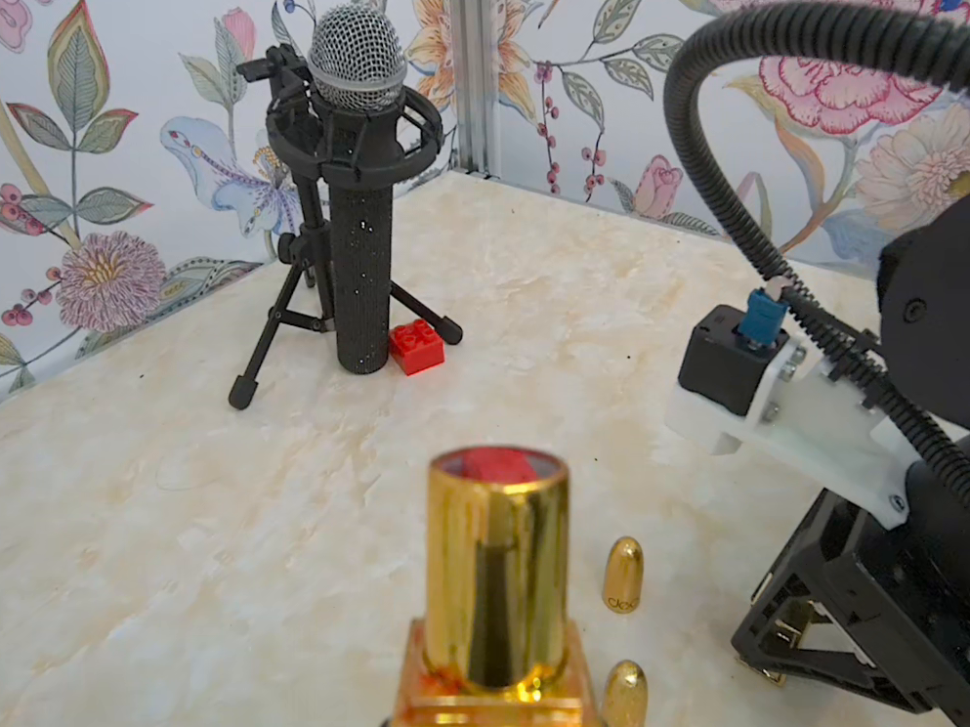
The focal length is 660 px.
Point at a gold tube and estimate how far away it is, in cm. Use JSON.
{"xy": [495, 491], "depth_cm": 7.2}
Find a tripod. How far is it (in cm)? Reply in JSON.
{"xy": [300, 247], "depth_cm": 46.7}
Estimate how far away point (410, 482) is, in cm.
41.0
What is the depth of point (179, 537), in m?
0.381
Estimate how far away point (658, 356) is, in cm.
50.2
